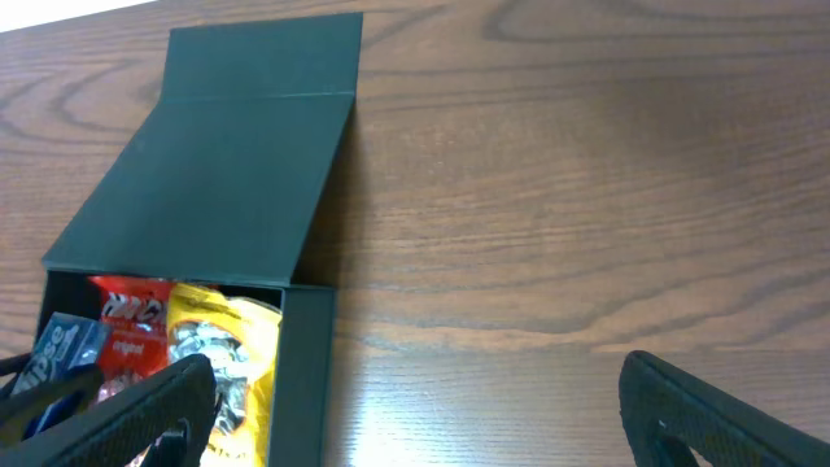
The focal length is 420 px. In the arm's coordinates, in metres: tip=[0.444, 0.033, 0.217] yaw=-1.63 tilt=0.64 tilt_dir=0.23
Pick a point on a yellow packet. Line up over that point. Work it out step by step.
Yellow packet: at (223, 328)
Where the gripper would land: (477, 332)
Error right in the image: about -0.164 m
Error up in the image: about 0.003 m
Image right, in the arm's axes = (cos(yaw), sin(yaw)) = (cos(-1.63), sin(-1.63)) = (-0.059, -0.998)
Image up, in the arm's axes = (-sin(yaw), cos(yaw)) = (0.998, -0.059)
Move = error right * image right + error up * image up = -0.164 * (-0.059, -0.998) + 0.003 * (0.998, -0.059) = (0.013, 0.163) m
Goal = tip + move = (0.444, 0.033) + (0.013, 0.163) = (0.457, 0.196) m
Distance to move = sqrt(0.013^2 + 0.163^2) = 0.164 m
Lined up already (within 0.02 m)? 0.164 >= 0.02, so no
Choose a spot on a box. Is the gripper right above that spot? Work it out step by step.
Box: at (197, 212)
Where the gripper would land: (477, 332)
Error right in the image: about -0.197 m
Error up in the image: about 0.086 m
Image right, in the arm's axes = (cos(yaw), sin(yaw)) = (cos(-1.63), sin(-1.63)) = (-0.059, -0.998)
Image up, in the arm's axes = (-sin(yaw), cos(yaw)) = (0.998, -0.059)
Move = error right * image right + error up * image up = -0.197 * (-0.059, -0.998) + 0.086 * (0.998, -0.059) = (0.097, 0.192) m
Goal = tip + move = (0.444, 0.033) + (0.097, 0.192) = (0.541, 0.225) m
Distance to move = sqrt(0.097^2 + 0.192^2) = 0.215 m
Lined up (within 0.02 m)? 0.215 >= 0.02, so no
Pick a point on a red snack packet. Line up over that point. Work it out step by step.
Red snack packet: at (134, 297)
Where the gripper would land: (477, 332)
Error right in the image: about -0.273 m
Error up in the image: about 0.025 m
Image right, in the arm's axes = (cos(yaw), sin(yaw)) = (cos(-1.63), sin(-1.63)) = (-0.059, -0.998)
Image up, in the arm's axes = (-sin(yaw), cos(yaw)) = (0.998, -0.059)
Move = error right * image right + error up * image up = -0.273 * (-0.059, -0.998) + 0.025 * (0.998, -0.059) = (0.041, 0.271) m
Goal = tip + move = (0.444, 0.033) + (0.041, 0.271) = (0.485, 0.304) m
Distance to move = sqrt(0.041^2 + 0.271^2) = 0.274 m
Lined up already (within 0.02 m)? 0.274 >= 0.02, so no
